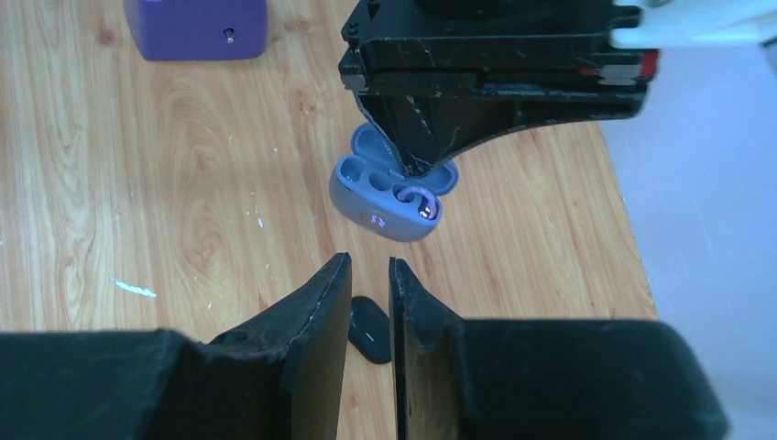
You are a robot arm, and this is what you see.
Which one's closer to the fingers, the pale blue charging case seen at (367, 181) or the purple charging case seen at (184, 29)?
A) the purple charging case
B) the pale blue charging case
B)

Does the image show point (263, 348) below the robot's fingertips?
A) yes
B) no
A)

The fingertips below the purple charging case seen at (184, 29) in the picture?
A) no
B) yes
B)

